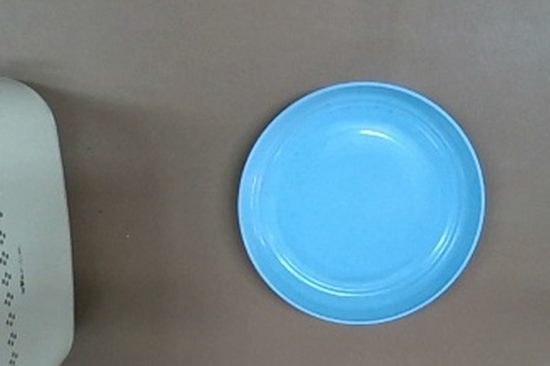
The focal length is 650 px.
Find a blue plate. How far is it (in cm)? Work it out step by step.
Pixel: (360, 209)
Edges: (238, 203), (483, 203)
Apparent size = 483 - 238 = 245 px
Real size ≈ 19.9 cm
Depth = focal length × real size / apparent size = 650 × 19.9 / 245 = 52.8 cm
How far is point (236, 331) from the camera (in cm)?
56.4
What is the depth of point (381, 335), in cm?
56.8
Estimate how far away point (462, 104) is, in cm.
53.0
